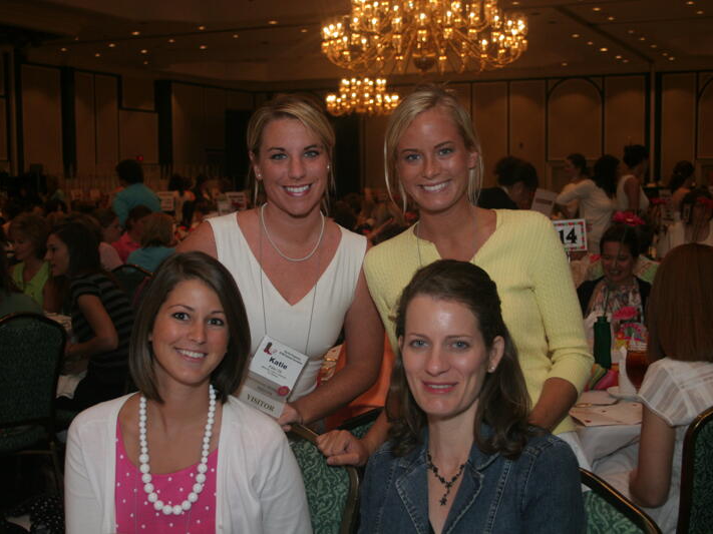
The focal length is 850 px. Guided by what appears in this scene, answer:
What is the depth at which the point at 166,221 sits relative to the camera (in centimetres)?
663

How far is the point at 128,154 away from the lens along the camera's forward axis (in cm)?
1738

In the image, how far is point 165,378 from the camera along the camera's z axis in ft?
6.30

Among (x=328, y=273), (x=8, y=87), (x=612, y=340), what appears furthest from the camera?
(x=8, y=87)

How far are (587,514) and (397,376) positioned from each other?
0.47m

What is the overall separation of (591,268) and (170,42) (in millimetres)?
10078

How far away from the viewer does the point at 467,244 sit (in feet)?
6.79

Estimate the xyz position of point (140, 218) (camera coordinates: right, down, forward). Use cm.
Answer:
(-193, -43, 761)

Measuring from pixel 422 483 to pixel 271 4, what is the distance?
10.6 metres

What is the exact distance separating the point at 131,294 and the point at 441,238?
4407 mm

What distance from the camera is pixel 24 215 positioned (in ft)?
17.8

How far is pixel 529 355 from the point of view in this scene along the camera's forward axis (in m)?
2.00

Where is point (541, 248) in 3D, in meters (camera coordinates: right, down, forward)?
(0.43, -0.04, 1.98)

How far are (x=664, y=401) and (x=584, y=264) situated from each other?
11.7 feet

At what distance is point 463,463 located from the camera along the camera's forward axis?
1652 mm

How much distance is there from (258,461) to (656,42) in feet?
47.3

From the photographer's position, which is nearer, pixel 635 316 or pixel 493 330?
pixel 493 330

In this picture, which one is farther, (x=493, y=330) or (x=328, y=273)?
(x=328, y=273)

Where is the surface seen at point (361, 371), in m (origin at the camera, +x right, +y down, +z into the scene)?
(0.01, 0.29, 2.33)

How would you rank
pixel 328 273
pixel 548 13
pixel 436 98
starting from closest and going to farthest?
pixel 436 98 → pixel 328 273 → pixel 548 13

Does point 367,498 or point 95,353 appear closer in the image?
point 367,498

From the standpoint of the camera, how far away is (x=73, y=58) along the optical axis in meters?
15.6

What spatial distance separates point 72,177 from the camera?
51.3 ft
